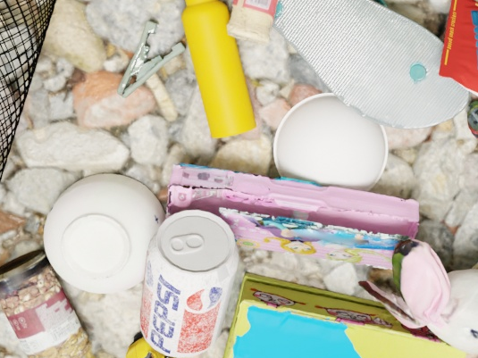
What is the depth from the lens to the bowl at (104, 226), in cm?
75.8
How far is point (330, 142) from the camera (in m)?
0.749
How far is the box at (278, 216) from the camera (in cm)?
75.7
